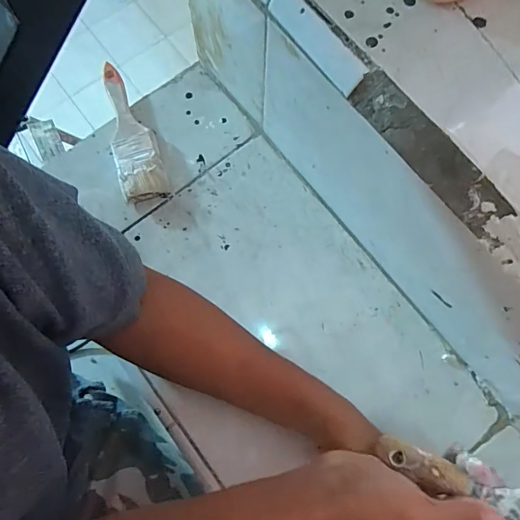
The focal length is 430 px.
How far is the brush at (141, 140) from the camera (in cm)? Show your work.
Edge pixels: (106, 61), (141, 201)
Physical size across the view: about 16.8 cm
Size in the image = sqrt((141 - 106)^2 + (201 - 61)^2) = 144 px
Depth = focal length * physical size / size in the image = 430 * 16.8 / 144 = 50.2 cm
